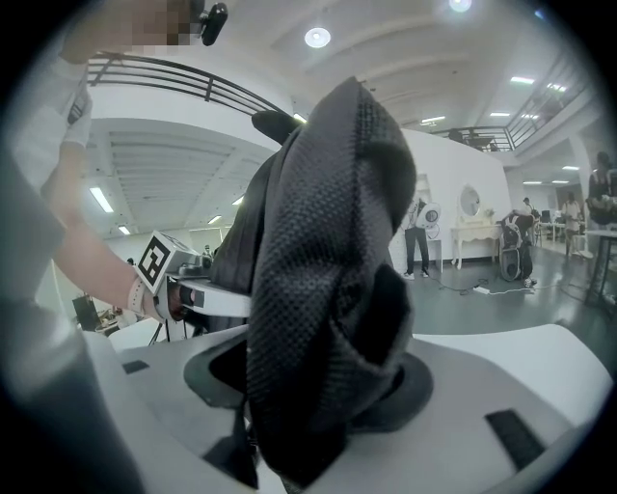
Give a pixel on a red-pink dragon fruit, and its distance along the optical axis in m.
red-pink dragon fruit not visible
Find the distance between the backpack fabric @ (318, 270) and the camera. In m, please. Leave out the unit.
0.076
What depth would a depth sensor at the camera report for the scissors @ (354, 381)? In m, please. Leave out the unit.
scissors not found
